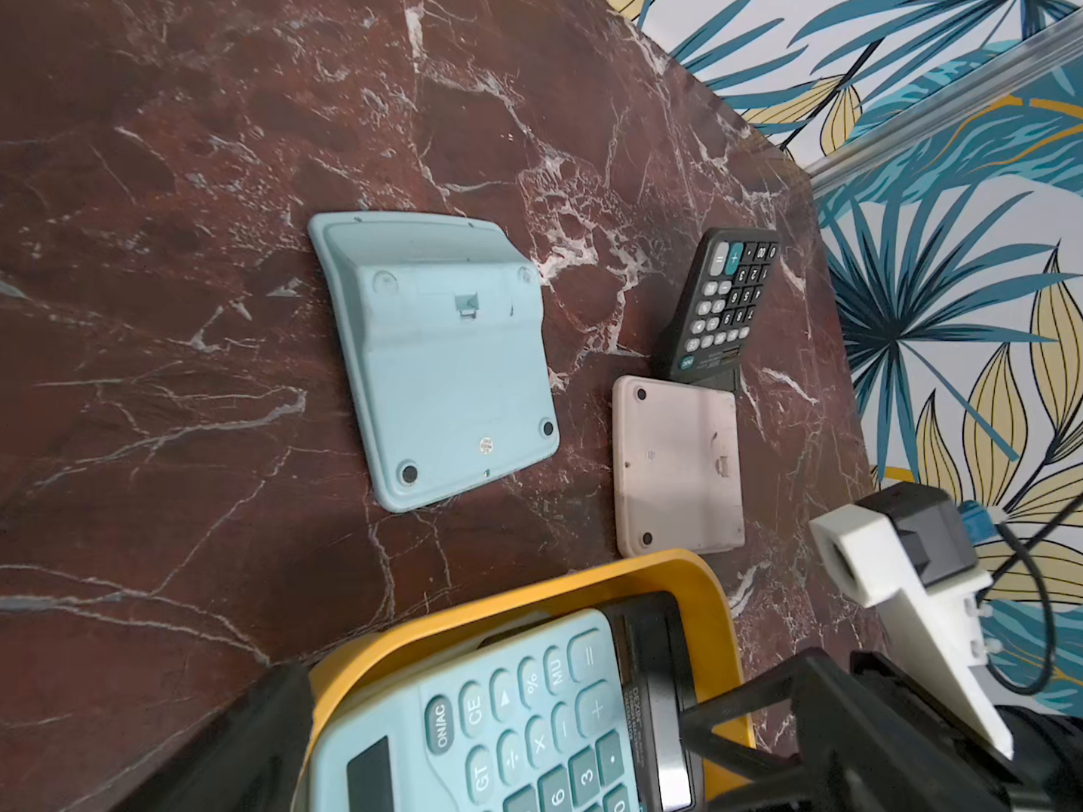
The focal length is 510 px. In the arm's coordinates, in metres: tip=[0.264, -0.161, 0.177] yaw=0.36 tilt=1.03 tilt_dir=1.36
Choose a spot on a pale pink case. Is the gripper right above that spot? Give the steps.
Pale pink case: pixel (676, 427)
Going straight down, the gripper lands at: (287, 628)
Offset right in the image ≈ 0.236 m
Offset up in the image ≈ 0.117 m
Image right, in the arm's axes = (cos(yaw), sin(yaw)) = (cos(0.36), sin(0.36)) = (0.936, 0.352)
Image up, in the arm's axes = (-sin(yaw), cos(yaw)) = (-0.352, 0.936)
Move = offset right × image right + offset up × image up = 0.236 × (0.936, 0.352) + 0.117 × (-0.352, 0.936) = (0.180, 0.193) m
Goal = tip + move = (0.264, -0.161) + (0.180, 0.193) = (0.444, 0.032) m
Length of the move = √(0.180² + 0.193²) = 0.264 m
Lined up (within 0.02 m)? 0.264 ≥ 0.02, so no
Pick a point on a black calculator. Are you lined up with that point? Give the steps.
Black calculator: pixel (706, 335)
Going straight down, the gripper lands at: (287, 628)
Offset right in the image ≈ 0.267 m
Offset up in the image ≈ 0.191 m
Image right, in the arm's axes = (cos(yaw), sin(yaw)) = (cos(0.36), sin(0.36)) = (0.936, 0.352)
Image up, in the arm's axes = (-sin(yaw), cos(yaw)) = (-0.352, 0.936)
Move = offset right × image right + offset up × image up = 0.267 × (0.936, 0.352) + 0.191 × (-0.352, 0.936) = (0.183, 0.273) m
Goal = tip + move = (0.264, -0.161) + (0.183, 0.273) = (0.447, 0.112) m
Length of the move = √(0.183² + 0.273²) = 0.329 m
Lined up (within 0.02 m)? 0.329 ≥ 0.02, so no
